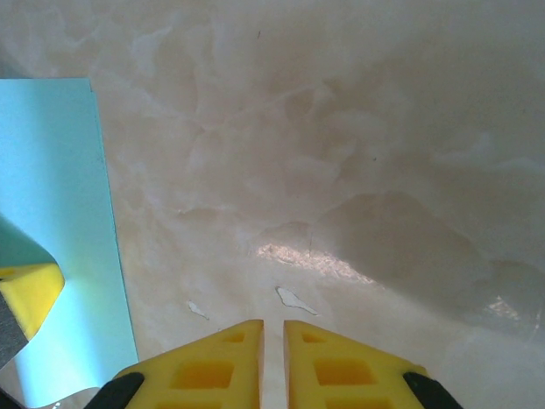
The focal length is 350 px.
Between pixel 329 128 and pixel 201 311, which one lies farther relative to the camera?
pixel 201 311

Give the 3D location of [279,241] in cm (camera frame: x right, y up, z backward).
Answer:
(0.3, -1.3, -11.8)

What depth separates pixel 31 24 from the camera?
0.153m

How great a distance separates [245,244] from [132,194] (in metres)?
0.061

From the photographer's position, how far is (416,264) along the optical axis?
0.097 m

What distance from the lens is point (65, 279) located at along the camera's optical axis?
19.7 centimetres

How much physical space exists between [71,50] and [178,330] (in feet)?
0.439

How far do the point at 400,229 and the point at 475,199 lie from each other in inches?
0.79

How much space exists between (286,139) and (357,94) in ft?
0.081

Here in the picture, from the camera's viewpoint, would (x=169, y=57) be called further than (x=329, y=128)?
Yes

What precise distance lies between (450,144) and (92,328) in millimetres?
213

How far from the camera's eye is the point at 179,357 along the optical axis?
7.0 cm

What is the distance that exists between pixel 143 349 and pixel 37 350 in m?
0.076

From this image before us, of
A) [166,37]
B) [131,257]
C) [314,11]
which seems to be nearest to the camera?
[314,11]

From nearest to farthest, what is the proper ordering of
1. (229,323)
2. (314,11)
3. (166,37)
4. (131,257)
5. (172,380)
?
(172,380) < (314,11) < (166,37) < (229,323) < (131,257)

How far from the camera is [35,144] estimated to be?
0.564 ft

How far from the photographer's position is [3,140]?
0.176 meters

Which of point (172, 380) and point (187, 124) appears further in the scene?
point (187, 124)

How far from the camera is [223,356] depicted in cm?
7.1

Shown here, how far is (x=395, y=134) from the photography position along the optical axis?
0.293ft

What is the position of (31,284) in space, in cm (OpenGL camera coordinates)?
(-12.4, -4.1, -17.5)

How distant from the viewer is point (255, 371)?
65mm

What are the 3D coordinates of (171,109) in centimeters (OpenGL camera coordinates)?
(-3.7, 3.4, -12.6)
